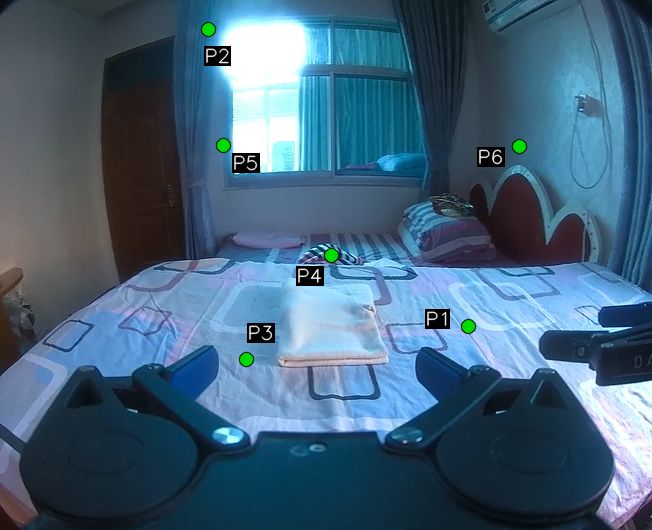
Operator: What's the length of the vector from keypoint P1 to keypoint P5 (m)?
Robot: Estimated: 2.20 m.
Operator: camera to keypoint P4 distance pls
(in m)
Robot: It's 1.36 m away.
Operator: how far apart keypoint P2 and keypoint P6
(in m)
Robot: roughly 2.40 m
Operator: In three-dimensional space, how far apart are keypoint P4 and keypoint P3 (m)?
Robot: The distance is about 0.93 m.
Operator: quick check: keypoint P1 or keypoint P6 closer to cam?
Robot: Looks like keypoint P1.
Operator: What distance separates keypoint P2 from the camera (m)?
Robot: Somewhere near 1.61 m.
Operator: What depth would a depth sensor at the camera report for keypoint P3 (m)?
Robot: Depth: 0.48 m.
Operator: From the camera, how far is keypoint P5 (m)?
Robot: Close to 2.13 m.
